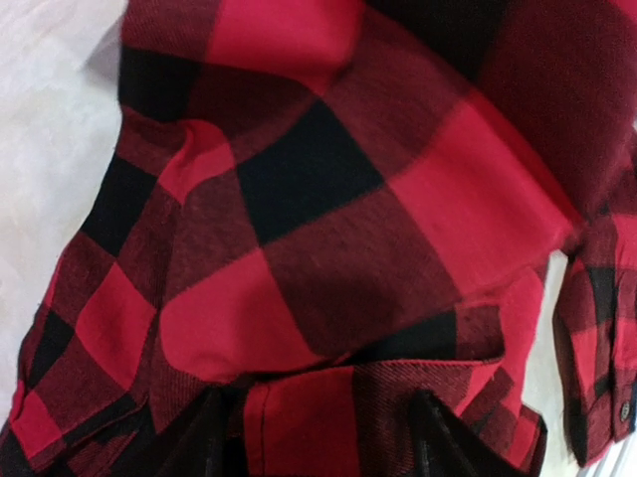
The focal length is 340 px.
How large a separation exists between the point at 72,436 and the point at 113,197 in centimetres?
10.5

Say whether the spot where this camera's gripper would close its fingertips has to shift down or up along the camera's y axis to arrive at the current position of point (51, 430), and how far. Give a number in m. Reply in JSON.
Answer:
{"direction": "down", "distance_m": 0.029}

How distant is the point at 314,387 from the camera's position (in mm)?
85

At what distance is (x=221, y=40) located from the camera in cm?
8.8

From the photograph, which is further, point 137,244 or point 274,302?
point 137,244

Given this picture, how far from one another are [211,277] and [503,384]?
114 mm

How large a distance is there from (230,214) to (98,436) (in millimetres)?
109

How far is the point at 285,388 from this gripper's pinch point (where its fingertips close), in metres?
0.016

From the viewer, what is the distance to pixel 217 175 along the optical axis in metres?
0.113

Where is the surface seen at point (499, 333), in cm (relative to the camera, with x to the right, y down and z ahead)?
(6.5, 3.5, 10.5)

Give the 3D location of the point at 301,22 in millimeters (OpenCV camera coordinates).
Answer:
(-4, -62, 86)

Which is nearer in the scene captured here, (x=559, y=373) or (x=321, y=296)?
(x=321, y=296)

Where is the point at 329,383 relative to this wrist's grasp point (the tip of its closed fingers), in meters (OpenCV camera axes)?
(0.003, -0.013, -0.008)

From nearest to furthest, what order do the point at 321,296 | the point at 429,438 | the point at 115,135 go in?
the point at 429,438 → the point at 321,296 → the point at 115,135

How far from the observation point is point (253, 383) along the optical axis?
8.7 centimetres

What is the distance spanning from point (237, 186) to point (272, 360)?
5.6 cm

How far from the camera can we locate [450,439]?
0.200ft

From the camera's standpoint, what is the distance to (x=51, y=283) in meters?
0.117

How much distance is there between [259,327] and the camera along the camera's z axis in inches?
3.55

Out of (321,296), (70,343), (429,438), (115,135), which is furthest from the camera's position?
(115,135)

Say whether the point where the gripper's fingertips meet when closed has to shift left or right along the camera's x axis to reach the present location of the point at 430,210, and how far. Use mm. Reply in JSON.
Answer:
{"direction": "right", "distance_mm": 29}

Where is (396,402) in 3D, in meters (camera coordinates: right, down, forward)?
(0.021, 0.045, 0.081)

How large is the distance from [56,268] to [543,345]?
0.252m

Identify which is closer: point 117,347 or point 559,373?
point 117,347

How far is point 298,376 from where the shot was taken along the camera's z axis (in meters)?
0.086

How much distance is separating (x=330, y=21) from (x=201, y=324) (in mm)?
97

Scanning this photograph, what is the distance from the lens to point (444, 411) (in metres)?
0.071
